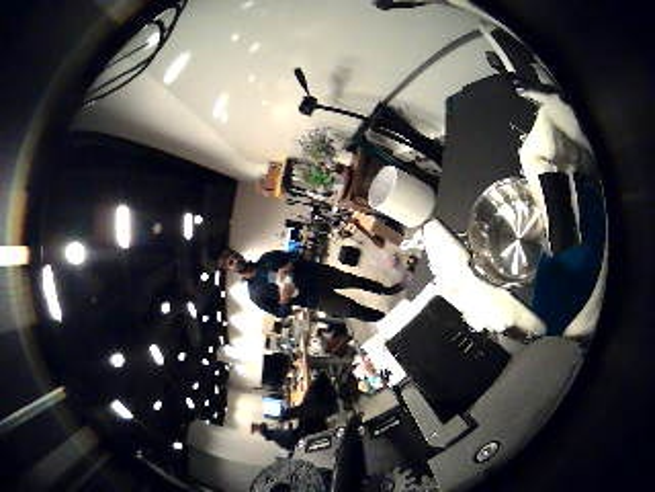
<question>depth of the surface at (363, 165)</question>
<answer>About 1.11 m.</answer>
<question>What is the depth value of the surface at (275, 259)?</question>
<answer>About 1.28 m.</answer>
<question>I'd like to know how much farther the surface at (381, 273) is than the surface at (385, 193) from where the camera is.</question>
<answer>About 0.97 m.</answer>
